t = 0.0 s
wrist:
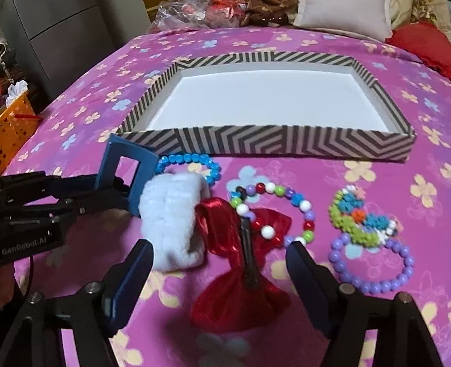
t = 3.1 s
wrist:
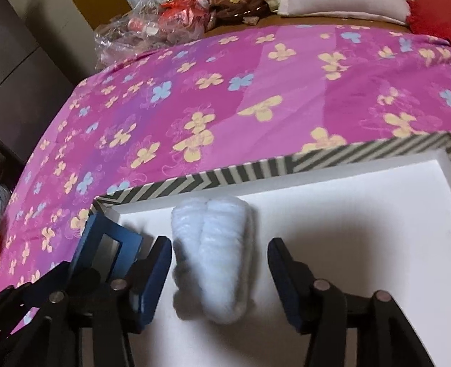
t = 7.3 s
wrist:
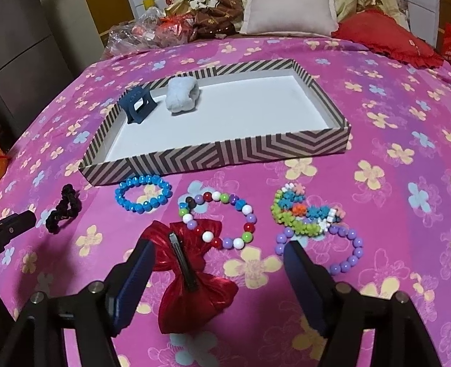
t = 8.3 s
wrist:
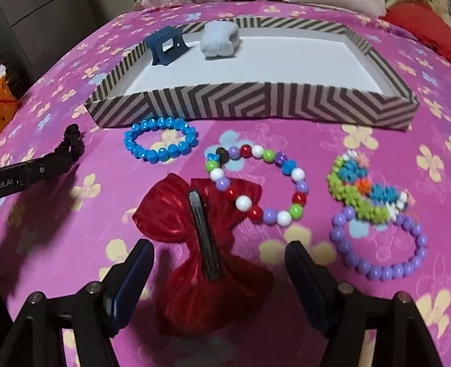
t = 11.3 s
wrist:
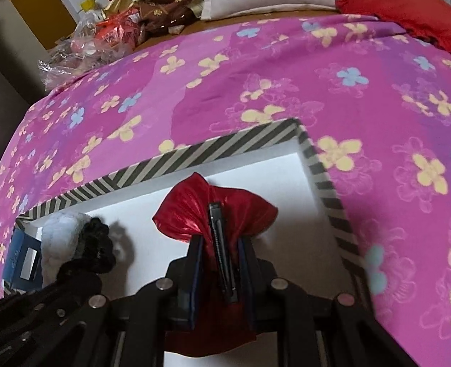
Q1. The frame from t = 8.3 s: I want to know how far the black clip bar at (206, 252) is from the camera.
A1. 10.9 cm

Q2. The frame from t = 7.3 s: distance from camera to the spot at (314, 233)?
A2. 16.7 cm

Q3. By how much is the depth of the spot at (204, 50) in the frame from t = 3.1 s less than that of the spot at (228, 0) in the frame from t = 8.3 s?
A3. 27.4 cm

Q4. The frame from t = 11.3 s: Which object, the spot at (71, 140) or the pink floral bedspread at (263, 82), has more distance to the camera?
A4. The spot at (71, 140)

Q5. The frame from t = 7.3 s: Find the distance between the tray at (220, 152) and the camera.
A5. 22.3 cm

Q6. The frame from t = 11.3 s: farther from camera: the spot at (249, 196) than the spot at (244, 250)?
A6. Yes

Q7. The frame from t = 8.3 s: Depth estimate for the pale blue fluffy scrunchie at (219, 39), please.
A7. 23.6 cm

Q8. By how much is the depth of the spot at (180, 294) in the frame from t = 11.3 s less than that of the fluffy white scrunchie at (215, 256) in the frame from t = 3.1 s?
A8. 4.4 cm

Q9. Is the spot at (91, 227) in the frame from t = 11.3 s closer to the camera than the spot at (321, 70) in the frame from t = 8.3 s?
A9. Yes

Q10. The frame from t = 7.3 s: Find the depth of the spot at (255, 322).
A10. 14.0 cm

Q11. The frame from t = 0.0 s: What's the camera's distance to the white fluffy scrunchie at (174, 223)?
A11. 14.3 cm

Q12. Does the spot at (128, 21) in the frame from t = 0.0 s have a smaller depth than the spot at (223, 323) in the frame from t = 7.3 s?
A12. No

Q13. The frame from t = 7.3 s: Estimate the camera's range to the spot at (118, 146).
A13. 30.7 cm

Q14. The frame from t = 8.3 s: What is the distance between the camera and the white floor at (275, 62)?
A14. 24.0 cm

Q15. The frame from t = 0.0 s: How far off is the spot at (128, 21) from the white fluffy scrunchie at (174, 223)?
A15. 182.2 cm

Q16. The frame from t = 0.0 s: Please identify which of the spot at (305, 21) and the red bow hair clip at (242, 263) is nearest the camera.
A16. The red bow hair clip at (242, 263)

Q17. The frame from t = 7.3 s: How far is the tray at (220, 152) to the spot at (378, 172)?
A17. 18.0 cm

